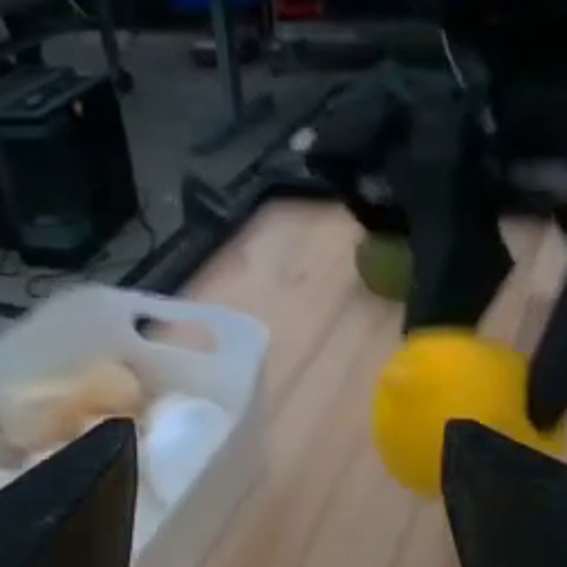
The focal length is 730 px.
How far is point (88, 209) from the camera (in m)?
2.392
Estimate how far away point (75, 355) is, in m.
0.417
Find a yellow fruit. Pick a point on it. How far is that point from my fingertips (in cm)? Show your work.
Where the fingertips would meet: pixel (301, 458), depth ≈ 11.0 cm
Yellow fruit: pixel (456, 373), depth ≈ 20.2 cm
Ahead = object depth - fingertip depth = 20.2 - 11.0 = 9.2 cm
Right of the fingertips ≈ 5.2 cm
Down from the fingertips ≈ -0.8 cm
Straight-line distance = sqrt(ahead^2 + right^2 + down^2) = sqrt(9.2^2 + 5.2^2 + (-0.8)^2) = 10.6 cm
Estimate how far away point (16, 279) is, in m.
2.379
